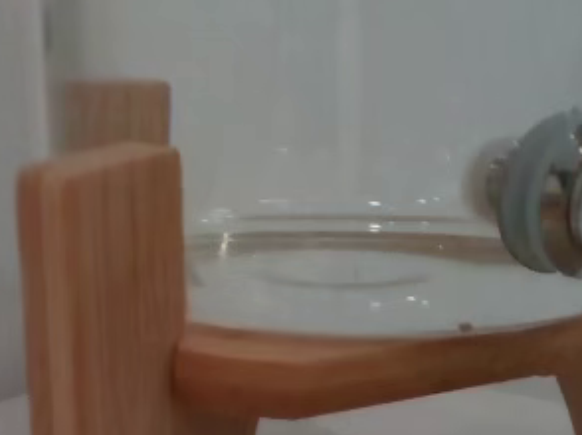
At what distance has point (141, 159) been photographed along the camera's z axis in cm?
22.9

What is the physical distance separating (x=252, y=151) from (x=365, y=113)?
2.4 centimetres

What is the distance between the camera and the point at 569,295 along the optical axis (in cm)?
25.7

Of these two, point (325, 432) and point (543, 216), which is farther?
point (325, 432)

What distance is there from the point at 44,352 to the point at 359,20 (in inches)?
3.40

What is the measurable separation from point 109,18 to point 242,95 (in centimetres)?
3.3

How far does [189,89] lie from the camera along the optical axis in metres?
0.241

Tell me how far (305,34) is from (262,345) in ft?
0.205

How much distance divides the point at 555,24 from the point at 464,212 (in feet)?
0.134

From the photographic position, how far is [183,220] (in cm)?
24.0

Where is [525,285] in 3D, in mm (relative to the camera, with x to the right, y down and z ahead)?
(48, 14, 255)

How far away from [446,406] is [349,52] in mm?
278

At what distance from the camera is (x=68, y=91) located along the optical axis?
0.865ft

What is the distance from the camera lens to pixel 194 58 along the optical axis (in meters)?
0.239

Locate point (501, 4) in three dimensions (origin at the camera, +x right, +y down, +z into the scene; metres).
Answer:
(0.039, -0.040, 0.232)

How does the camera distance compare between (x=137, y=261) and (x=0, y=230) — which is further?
(x=0, y=230)

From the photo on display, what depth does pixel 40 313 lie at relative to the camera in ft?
0.726

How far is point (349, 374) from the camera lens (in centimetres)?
23.9

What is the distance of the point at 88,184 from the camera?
219 mm

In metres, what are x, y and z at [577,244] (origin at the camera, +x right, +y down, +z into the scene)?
(0.055, 0.005, 0.240)
